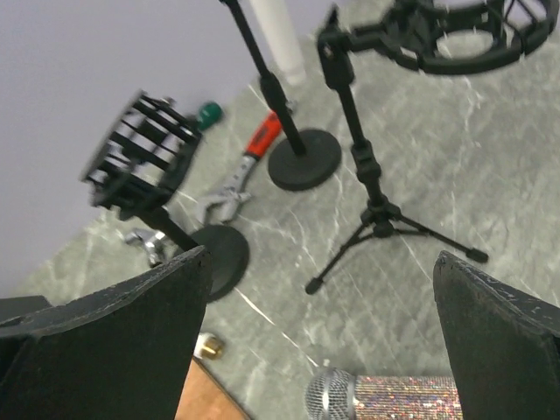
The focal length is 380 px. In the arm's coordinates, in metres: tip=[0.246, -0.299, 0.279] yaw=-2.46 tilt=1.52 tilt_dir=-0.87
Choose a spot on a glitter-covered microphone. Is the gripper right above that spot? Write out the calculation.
Glitter-covered microphone: at (345, 397)
Going straight down, the gripper lands at: (389, 383)
Gap right in the image ≈ -0.039 m
Gap up in the image ≈ -0.011 m
Image right, in the arm's axes = (cos(yaw), sin(yaw)) = (cos(-2.46), sin(-2.46)) = (-0.777, -0.630)
Image up, in the arm's axes = (-sin(yaw), cos(yaw)) = (0.630, -0.777)
Move = gap right * image right + gap up * image up = -0.039 * (-0.777, -0.630) + (-0.011) * (0.630, -0.777) = (0.023, 0.033) m
New position = tip + move = (0.246, -0.299) + (0.023, 0.033) = (0.269, -0.266) m
Length of the move = sqrt(0.023^2 + 0.033^2) = 0.040 m
Lined up (within 0.02 m)? 0.040 >= 0.02, so no
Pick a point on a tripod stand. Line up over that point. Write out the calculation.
Tripod stand: at (381, 213)
Going straight down, the gripper lands at: (389, 383)
Gap right in the image ≈ 0.005 m (as if seen from straight overhead; perspective puts the point's pixel left of the landing spot)
Gap up in the image ≈ 0.158 m
Image right, in the arm's axes = (cos(yaw), sin(yaw)) = (cos(-2.46), sin(-2.46)) = (-0.777, -0.630)
Image up, in the arm's axes = (-sin(yaw), cos(yaw)) = (0.630, -0.777)
Move = gap right * image right + gap up * image up = 0.005 * (-0.777, -0.630) + 0.158 * (0.630, -0.777) = (0.096, -0.126) m
New position = tip + move = (0.246, -0.299) + (0.096, -0.126) = (0.342, -0.425) m
Length of the move = sqrt(0.096^2 + (-0.126)^2) = 0.158 m
Lined up already (within 0.02 m)? 0.158 >= 0.02, so no
